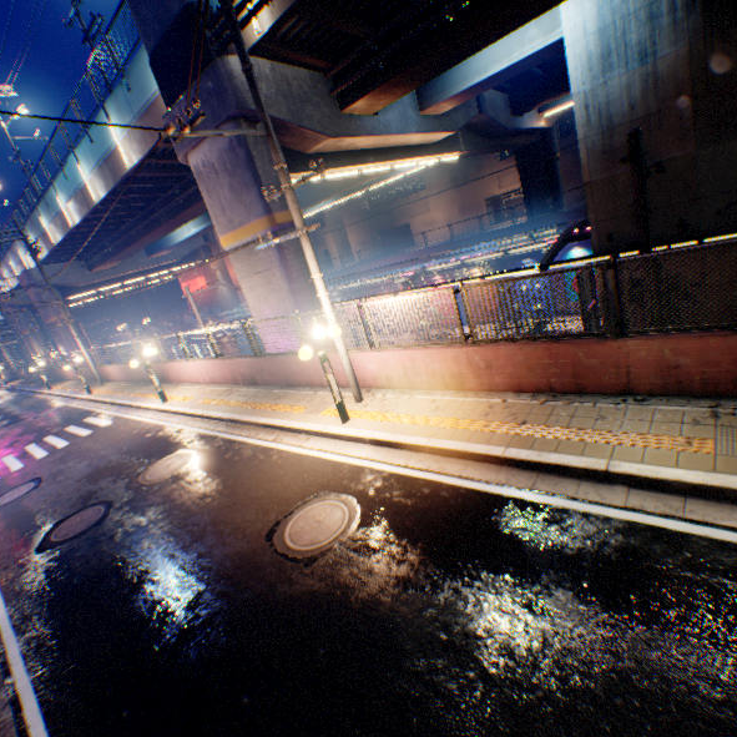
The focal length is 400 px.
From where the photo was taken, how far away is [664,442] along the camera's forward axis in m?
5.39

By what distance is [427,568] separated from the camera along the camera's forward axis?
489cm

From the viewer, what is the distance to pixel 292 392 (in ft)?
39.3

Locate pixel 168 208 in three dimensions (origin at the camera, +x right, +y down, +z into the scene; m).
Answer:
(-11.40, -9.11, 22.32)

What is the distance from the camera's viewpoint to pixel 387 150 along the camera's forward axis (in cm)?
1796

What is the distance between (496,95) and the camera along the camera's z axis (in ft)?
77.3

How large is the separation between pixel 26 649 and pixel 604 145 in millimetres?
19647

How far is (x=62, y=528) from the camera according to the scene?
8649 millimetres

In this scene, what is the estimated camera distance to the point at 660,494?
4.87m

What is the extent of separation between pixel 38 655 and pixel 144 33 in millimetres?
16011

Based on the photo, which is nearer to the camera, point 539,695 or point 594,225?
point 539,695

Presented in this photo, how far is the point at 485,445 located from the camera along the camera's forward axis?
6.50m

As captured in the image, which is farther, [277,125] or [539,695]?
[277,125]

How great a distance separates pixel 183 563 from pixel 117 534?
2.41m

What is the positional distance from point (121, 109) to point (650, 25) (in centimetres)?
1892

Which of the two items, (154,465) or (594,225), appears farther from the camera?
(594,225)

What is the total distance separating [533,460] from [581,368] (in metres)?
2.06

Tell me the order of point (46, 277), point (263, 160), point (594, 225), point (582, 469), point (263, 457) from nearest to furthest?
1. point (582, 469)
2. point (263, 457)
3. point (263, 160)
4. point (594, 225)
5. point (46, 277)

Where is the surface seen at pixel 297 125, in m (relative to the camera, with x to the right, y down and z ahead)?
(-2.24, -7.65, 12.31)

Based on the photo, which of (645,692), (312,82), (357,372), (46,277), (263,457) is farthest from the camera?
(46,277)

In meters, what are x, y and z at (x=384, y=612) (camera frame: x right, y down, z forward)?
(0.17, 2.71, 4.49)

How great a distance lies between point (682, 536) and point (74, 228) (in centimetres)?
3096

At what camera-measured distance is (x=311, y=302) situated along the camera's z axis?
1349cm
